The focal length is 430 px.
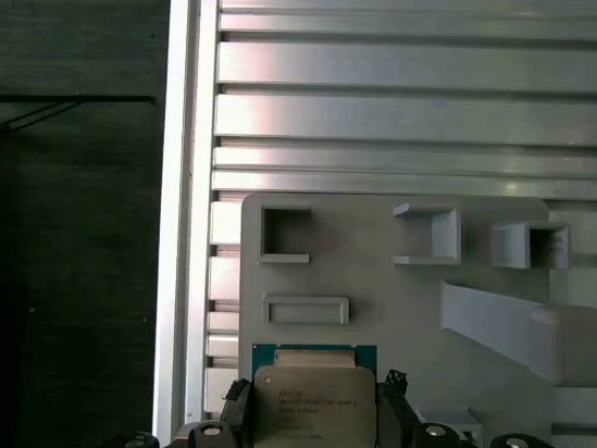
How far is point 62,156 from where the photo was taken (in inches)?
45.57

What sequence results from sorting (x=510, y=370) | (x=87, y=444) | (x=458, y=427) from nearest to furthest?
(x=458, y=427) → (x=510, y=370) → (x=87, y=444)

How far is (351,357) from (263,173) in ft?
0.591

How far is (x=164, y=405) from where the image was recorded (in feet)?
0.994

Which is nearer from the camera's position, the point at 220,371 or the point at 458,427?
the point at 458,427

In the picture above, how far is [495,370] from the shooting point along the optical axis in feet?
0.988

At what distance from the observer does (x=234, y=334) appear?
1.008 ft

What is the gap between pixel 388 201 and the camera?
0.307 metres

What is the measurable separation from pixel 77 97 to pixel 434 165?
1002mm

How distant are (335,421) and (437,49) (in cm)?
27.5

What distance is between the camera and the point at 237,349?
0.987 feet

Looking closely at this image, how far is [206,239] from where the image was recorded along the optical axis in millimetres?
308

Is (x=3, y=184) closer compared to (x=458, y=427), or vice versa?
(x=458, y=427)

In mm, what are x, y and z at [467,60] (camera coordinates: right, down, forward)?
(124, -120, 318)

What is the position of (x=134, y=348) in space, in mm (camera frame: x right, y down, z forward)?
(-433, 328, 1118)

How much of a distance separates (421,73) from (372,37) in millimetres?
45

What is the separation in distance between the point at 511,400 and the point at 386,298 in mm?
113

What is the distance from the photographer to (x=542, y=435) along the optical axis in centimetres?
30.0

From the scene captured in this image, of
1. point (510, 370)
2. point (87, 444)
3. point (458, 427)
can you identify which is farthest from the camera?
point (87, 444)

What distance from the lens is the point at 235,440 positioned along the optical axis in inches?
4.18

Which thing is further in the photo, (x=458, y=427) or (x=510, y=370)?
(x=510, y=370)

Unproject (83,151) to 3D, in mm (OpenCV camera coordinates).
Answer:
(-588, -198, 1158)

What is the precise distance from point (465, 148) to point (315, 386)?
0.231 m
